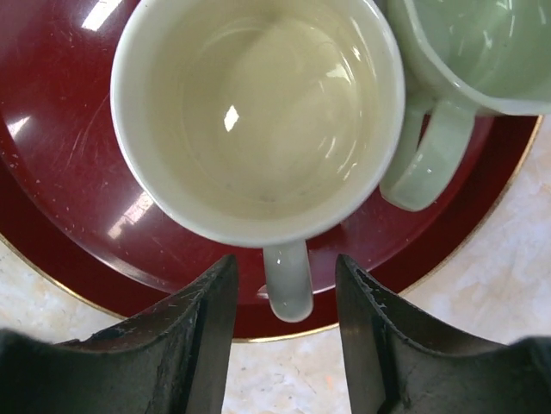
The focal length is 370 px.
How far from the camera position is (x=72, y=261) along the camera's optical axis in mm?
208

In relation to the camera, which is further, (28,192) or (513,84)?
(28,192)

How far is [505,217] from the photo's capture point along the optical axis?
20.6cm

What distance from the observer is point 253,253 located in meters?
0.213

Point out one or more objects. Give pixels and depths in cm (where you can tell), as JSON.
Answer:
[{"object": "pale green cup", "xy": [525, 44], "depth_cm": 16.3}, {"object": "cream-yellow cup", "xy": [257, 113]}]

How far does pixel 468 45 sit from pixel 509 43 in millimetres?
18

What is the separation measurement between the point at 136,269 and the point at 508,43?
23.0 cm

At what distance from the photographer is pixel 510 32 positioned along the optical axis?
0.573 feet

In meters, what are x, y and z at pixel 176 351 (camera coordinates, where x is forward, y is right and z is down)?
(0.066, -0.017, 0.025)

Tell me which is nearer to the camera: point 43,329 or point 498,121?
point 498,121

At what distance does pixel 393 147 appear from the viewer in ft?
0.377

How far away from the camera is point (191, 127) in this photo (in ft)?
0.509

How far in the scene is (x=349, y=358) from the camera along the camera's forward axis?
10.8 cm

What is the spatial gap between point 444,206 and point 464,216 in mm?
14

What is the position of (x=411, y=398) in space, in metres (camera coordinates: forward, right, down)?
(0.055, 0.021, 0.029)

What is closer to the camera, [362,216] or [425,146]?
[425,146]

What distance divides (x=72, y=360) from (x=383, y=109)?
0.106 metres

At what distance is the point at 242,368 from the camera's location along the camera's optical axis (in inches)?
9.19
